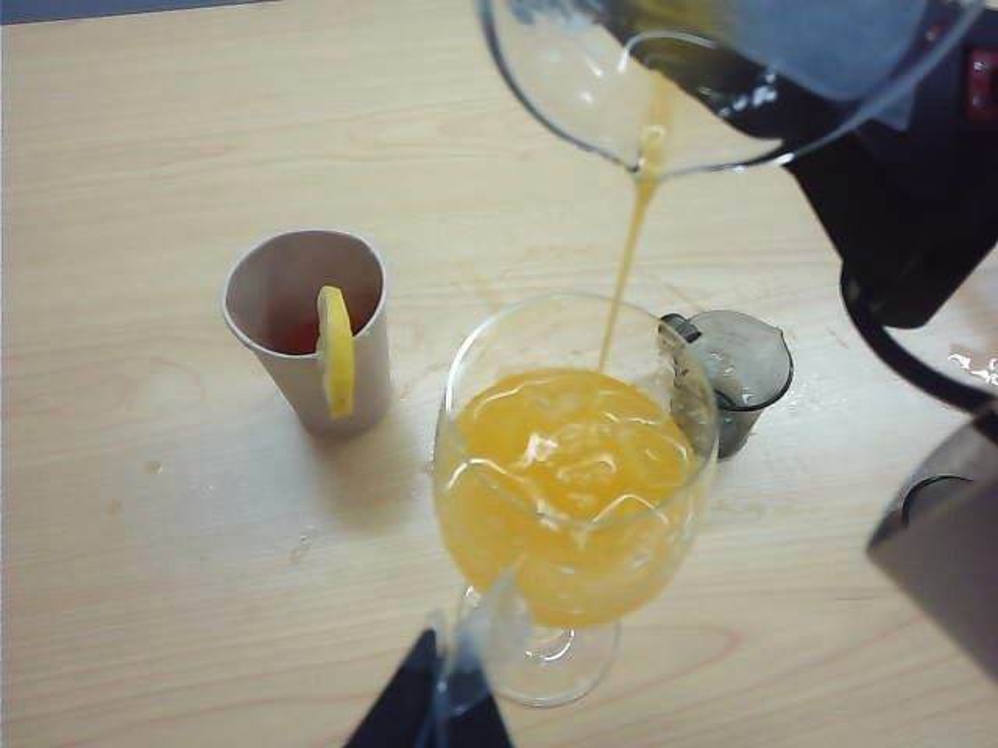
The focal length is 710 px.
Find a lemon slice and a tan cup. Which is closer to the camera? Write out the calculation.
Lemon slice: at (334, 346), depth ~ 26.9 cm
Tan cup: at (275, 281), depth ~ 34.6 cm
Depths: 26.9 < 34.6
Closer to the camera: lemon slice
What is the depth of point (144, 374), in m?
0.40
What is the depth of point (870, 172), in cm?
12.5
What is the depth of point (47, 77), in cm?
54.0
